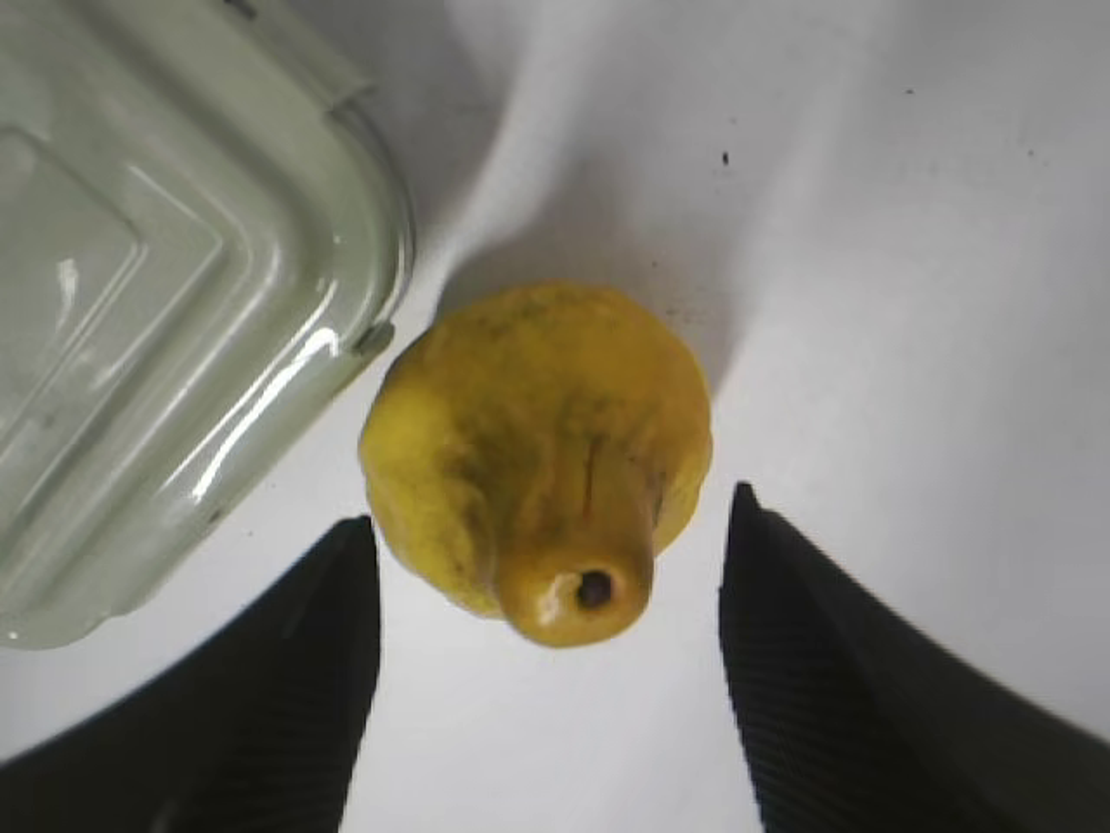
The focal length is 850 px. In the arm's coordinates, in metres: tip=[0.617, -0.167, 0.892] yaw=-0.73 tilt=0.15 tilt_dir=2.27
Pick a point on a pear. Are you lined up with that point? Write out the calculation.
Pear: at (519, 453)
Where the gripper would land: (554, 545)
Offset right in the picture ≈ -0.009 m
Offset up in the picture ≈ 0.004 m
Picture right, in the arm's axes = (cos(yaw), sin(yaw)) = (cos(-0.73), sin(-0.73)) = (0.745, -0.667)
Picture up, in the arm's axes = (-sin(yaw), cos(yaw)) = (0.667, 0.745)
Move = offset right × picture right + offset up × picture up = -0.009 × (0.745, -0.667) + 0.004 × (0.667, 0.745) = (-0.004, 0.009) m
Target = tip + move = (0.617, -0.167) + (-0.004, 0.009) = (0.613, -0.158) m
Length of the move = √((-0.004)² + 0.009²) = 0.010 m
Lined up (within 0.02 m)? 0.010 < 0.02, so yes
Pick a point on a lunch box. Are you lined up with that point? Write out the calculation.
Lunch box: at (155, 295)
Where the gripper would land: (554, 545)
Offset right in the picture ≈ -0.071 m
Offset up in the picture ≈ 0.027 m
Picture right, in the arm's axes = (cos(yaw), sin(yaw)) = (cos(-0.73), sin(-0.73)) = (0.745, -0.667)
Picture up, in the arm's axes = (-sin(yaw), cos(yaw)) = (0.667, 0.745)
Move = offset right × picture right + offset up × picture up = -0.071 × (0.745, -0.667) + 0.027 × (0.667, 0.745) = (-0.035, 0.067) m
Target = tip + move = (0.617, -0.167) + (-0.035, 0.067) = (0.582, -0.100) m
Length of the move = √((-0.035)² + 0.067²) = 0.076 m
Lined up (within 0.02 m)? 0.076 ≥ 0.02, so no
